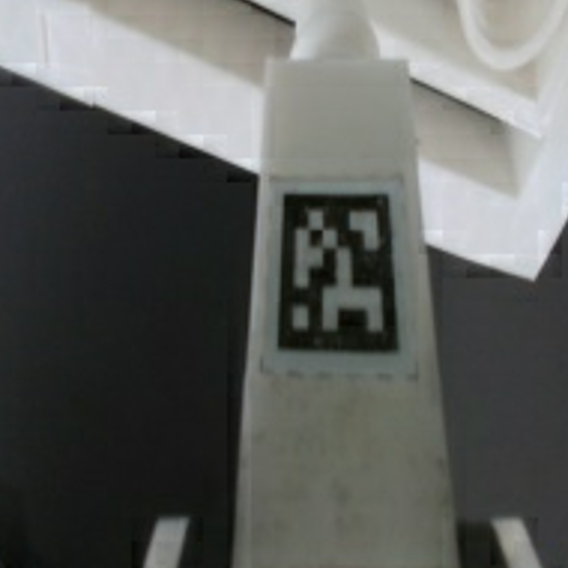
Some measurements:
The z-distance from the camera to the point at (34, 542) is 37.5 cm.
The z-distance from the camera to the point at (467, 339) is 24.4 cm.
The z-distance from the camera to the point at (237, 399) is 28.1 cm.
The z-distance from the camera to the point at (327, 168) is 8.5 cm.
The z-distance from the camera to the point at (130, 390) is 28.6 cm.
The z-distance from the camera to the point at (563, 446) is 27.4 cm.
